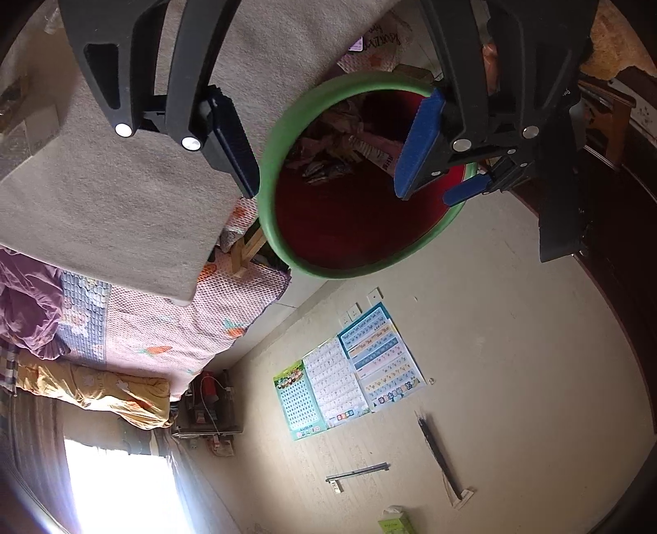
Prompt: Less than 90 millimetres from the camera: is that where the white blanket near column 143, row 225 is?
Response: no

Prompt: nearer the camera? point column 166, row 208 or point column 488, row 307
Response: point column 166, row 208

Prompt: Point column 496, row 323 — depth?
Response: 1010 millimetres

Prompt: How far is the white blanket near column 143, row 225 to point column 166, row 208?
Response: 38 millimetres

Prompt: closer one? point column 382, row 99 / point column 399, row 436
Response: point column 382, row 99

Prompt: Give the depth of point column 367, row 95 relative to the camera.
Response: 320 millimetres

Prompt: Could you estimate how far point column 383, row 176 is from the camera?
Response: 384 millimetres

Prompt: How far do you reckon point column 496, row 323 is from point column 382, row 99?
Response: 1165 millimetres

